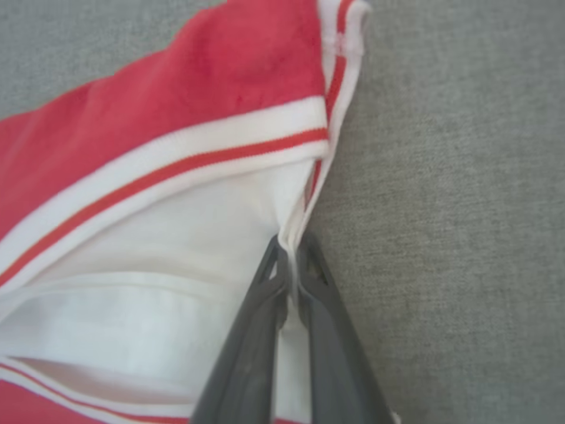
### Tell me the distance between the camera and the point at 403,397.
3.5 inches

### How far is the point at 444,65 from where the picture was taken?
3.7 inches

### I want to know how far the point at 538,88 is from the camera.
3.4 inches

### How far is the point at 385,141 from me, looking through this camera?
3.8 inches

